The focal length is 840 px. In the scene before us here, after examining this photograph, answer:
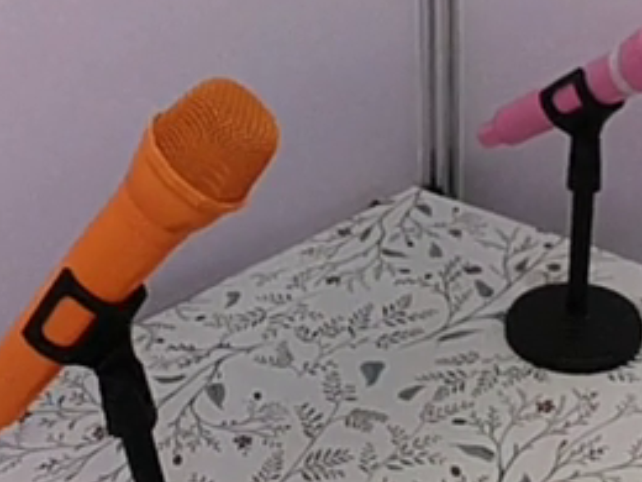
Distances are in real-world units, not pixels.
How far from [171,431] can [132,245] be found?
0.285 meters

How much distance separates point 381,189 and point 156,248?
0.595 meters

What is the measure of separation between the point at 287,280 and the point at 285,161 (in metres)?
0.119

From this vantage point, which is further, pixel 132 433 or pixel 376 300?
pixel 376 300

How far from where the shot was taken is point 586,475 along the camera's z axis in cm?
50.8

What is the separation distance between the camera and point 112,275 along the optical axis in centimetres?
34.3

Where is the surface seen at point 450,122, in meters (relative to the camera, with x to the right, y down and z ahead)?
(0.143, -0.132, 0.921)

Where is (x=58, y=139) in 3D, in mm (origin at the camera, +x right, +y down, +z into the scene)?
(-207, -78, 638)

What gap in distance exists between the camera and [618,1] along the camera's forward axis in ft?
2.360

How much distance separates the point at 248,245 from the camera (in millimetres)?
804

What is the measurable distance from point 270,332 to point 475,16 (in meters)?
0.404

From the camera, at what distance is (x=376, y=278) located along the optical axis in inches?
29.77

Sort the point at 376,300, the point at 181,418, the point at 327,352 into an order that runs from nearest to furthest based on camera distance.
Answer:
the point at 181,418 → the point at 327,352 → the point at 376,300

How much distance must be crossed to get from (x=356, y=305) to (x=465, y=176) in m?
0.292

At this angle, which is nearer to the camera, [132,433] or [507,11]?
[132,433]

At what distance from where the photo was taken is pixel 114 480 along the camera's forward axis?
54.5cm

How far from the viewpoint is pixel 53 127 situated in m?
0.633

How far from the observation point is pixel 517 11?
2.660ft

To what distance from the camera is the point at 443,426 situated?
567 millimetres

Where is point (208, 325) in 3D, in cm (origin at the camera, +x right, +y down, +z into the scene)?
(-9.5, 7.0, 70.8)

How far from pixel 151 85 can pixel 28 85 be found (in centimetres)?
11.1

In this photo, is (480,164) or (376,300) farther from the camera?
(480,164)

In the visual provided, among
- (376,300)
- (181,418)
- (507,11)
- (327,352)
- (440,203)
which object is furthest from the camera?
(440,203)
